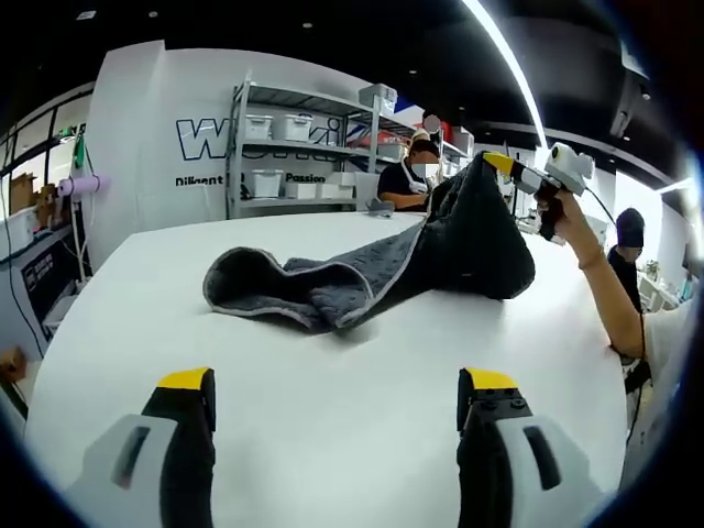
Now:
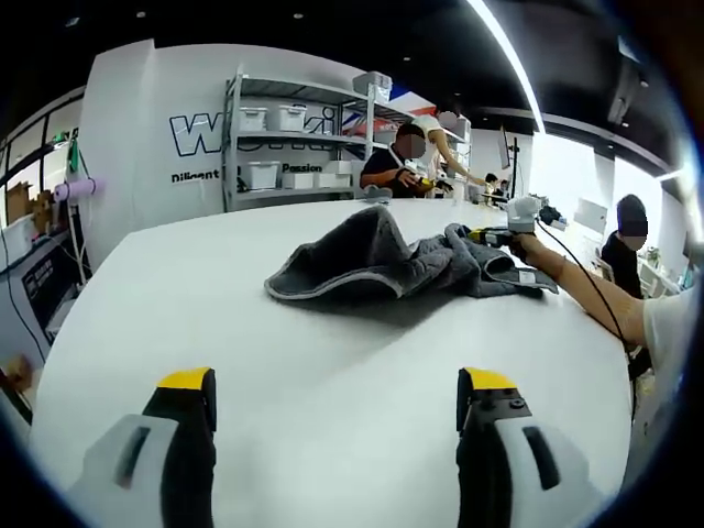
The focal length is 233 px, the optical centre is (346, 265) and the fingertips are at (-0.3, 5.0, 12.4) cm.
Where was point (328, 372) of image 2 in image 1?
[324, 376]
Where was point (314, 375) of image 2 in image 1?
[309, 380]
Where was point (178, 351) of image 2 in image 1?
[177, 354]
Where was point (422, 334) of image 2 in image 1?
[419, 337]
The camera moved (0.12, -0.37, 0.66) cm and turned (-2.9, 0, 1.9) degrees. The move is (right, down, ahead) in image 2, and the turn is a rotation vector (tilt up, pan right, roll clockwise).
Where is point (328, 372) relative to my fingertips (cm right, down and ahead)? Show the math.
In image 1: (324, 376)
Lens distortion: too large to triangulate
Depth by eye ≈ 18.4 cm
Right of the camera ≈ -1.6 cm
Down from the camera ≈ 9.1 cm
Offset = (right, down, depth) − fingertips = (-1.6, 9.1, 18.4) − (-0.3, 5.0, 12.4) = (-1.3, 4.1, 6.0) cm
Between the fingers? no
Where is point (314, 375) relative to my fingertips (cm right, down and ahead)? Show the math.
In image 1: (309, 380)
Lens distortion: small
With the camera's turn undone = (309, 380) rotated by (2.9, 0, -1.9) degrees = (313, 367)
Parallax in y = 367 − 375 = -8 px, too small to triangulate
Depth by eye ≈ 18.1 cm
Right of the camera ≈ -2.8 cm
Down from the camera ≈ 9.3 cm
Offset = (right, down, depth) − fingertips = (-2.8, 9.3, 18.1) − (-0.3, 5.0, 12.4) = (-2.5, 4.3, 5.7) cm
Between the fingers? no
